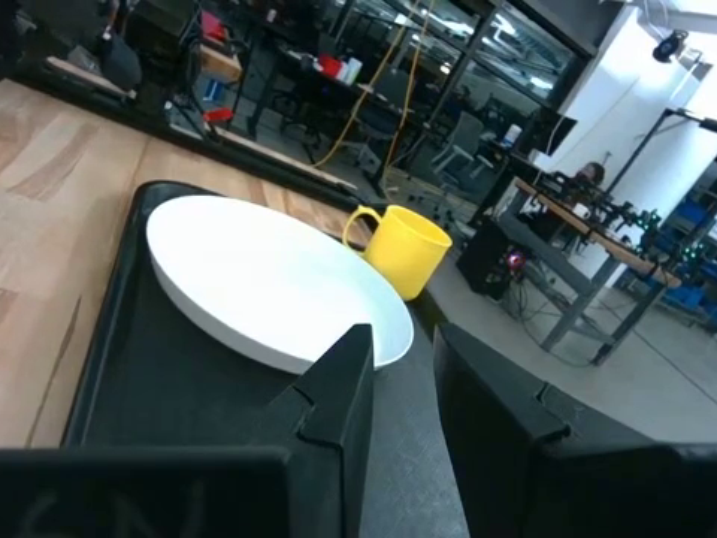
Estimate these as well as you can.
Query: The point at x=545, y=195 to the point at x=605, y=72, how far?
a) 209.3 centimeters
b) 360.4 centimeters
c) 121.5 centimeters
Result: a) 209.3 centimeters
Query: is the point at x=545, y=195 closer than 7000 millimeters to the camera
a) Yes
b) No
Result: a) Yes
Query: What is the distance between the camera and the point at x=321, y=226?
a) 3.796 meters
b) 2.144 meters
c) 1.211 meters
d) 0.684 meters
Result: d) 0.684 meters
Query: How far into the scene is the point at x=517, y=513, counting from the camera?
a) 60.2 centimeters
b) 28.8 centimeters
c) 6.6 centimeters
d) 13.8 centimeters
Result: c) 6.6 centimeters
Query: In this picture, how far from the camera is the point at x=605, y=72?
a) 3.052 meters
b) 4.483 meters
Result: b) 4.483 meters
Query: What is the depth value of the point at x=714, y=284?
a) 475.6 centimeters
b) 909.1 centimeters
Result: a) 475.6 centimeters
